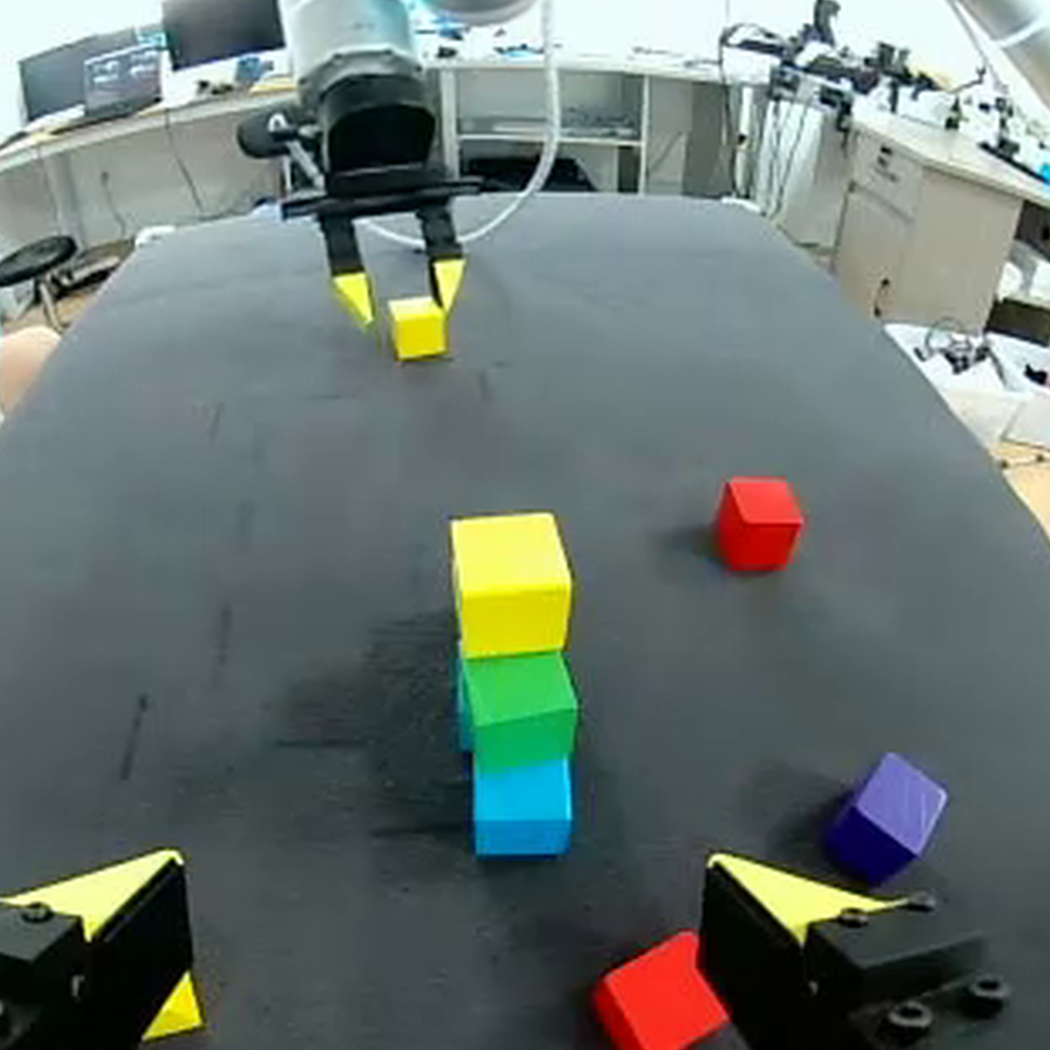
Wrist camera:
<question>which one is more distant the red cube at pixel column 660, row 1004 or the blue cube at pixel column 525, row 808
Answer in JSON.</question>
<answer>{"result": "blue cube"}</answer>
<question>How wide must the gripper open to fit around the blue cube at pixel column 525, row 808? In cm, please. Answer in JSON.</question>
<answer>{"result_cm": 3.0}</answer>
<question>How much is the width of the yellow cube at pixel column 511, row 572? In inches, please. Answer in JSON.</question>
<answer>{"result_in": 1.2}</answer>
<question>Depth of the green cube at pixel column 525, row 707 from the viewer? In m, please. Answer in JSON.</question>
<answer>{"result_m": 0.200}</answer>
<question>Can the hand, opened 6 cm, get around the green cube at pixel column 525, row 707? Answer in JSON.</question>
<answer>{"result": true}</answer>
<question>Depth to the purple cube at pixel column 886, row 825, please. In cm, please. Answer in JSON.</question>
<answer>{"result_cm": 19.4}</answer>
